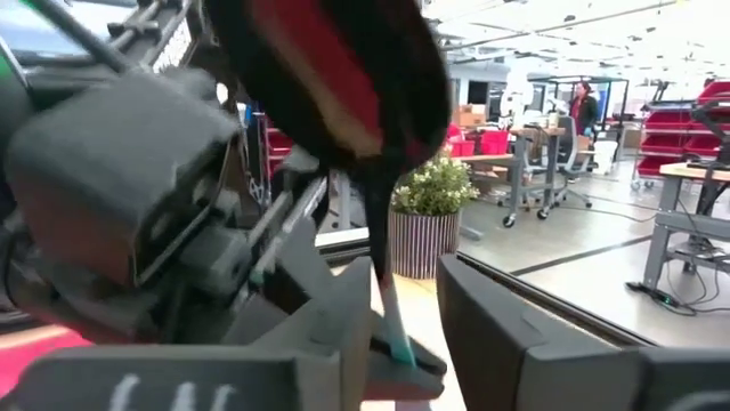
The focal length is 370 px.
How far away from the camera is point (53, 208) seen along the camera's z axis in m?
0.090

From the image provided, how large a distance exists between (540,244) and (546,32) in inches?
123.28

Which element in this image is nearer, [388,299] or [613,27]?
[388,299]

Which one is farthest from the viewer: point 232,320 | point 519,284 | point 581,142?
point 581,142

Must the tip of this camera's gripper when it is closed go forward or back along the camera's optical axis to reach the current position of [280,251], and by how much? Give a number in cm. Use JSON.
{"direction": "forward", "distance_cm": 2.7}

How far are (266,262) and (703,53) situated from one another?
20.171 feet

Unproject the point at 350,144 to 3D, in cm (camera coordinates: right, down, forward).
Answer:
(-0.4, -1.5, 9.1)

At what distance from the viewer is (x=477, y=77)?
15.633ft

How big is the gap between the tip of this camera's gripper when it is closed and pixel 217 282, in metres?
0.061

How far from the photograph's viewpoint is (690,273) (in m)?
2.534

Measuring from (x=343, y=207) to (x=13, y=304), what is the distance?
3024 millimetres

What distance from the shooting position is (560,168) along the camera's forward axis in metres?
3.997

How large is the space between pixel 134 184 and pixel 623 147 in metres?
5.744

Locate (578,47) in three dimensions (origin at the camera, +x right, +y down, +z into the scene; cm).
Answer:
(270.9, -203.3, 465.6)

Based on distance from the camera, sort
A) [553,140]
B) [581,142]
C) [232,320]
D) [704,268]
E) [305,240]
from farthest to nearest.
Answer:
[581,142] → [553,140] → [704,268] → [305,240] → [232,320]

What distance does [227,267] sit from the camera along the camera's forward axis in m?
0.122

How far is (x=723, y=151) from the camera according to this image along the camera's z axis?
2.196m

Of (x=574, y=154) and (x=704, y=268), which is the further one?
(x=574, y=154)

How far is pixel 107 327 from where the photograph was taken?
0.119 metres

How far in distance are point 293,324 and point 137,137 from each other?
6.5 cm

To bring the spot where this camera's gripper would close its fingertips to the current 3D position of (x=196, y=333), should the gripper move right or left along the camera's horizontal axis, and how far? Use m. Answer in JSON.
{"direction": "left", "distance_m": 0.064}

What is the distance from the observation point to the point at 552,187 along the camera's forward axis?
3.705m

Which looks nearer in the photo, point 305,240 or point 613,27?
point 305,240

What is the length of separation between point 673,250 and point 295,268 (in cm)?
297.3

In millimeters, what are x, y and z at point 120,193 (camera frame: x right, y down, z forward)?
(-57, -3, 85)

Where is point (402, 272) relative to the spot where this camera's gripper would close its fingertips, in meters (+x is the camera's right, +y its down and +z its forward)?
(0.050, 0.095, 0.528)

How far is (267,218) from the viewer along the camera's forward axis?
0.155 meters
